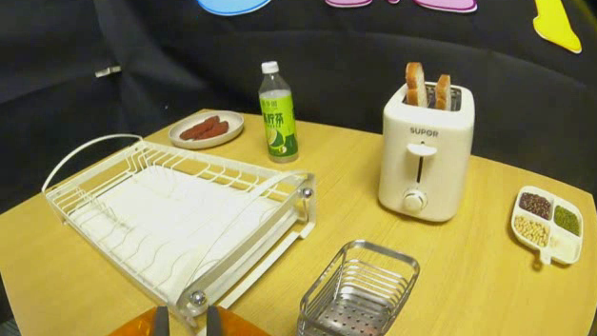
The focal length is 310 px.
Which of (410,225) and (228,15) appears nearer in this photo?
(410,225)

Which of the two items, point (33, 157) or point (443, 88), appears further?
point (33, 157)

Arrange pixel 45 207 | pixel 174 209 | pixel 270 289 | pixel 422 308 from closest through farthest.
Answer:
pixel 422 308, pixel 270 289, pixel 174 209, pixel 45 207

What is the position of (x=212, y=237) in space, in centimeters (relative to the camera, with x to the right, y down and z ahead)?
(-11.5, 11.1, 40.9)

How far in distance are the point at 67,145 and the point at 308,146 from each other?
2.865 ft

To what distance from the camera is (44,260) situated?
373 millimetres

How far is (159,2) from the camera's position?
2.623ft

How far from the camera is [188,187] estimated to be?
1.731ft

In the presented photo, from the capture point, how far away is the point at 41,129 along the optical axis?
0.798 meters

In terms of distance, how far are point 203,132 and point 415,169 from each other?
525 millimetres

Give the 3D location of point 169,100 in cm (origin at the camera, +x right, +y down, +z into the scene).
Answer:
(-44.8, -29.0, 103.7)

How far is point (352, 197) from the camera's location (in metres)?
0.494

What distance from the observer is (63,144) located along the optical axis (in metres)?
0.884

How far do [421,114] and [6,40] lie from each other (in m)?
1.160

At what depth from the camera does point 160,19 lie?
841mm

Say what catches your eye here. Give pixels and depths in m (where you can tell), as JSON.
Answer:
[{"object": "white dish rack", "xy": [183, 219], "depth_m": 0.452}, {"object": "bottle", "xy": [278, 114], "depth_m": 0.546}, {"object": "worktop", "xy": [487, 309]}, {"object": "toaster", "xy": [424, 157], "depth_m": 0.374}, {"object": "wire basket", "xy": [356, 303]}]

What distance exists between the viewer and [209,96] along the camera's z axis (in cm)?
95.4

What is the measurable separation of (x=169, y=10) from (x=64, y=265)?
879 mm
